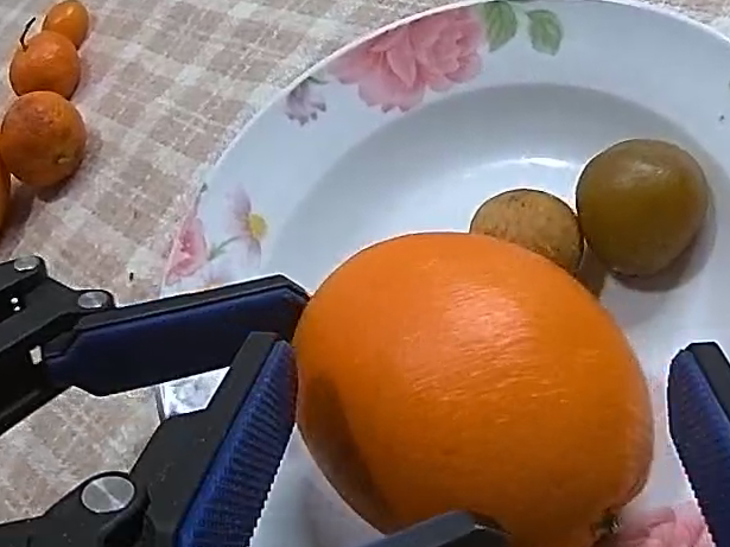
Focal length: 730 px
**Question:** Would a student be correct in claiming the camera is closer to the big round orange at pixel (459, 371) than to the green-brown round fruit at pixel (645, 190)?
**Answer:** Yes

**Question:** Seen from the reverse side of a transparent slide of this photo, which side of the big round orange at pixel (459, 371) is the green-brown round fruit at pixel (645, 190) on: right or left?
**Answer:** Left

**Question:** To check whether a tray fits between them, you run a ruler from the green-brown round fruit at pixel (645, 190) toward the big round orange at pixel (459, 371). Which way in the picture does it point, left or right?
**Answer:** Left

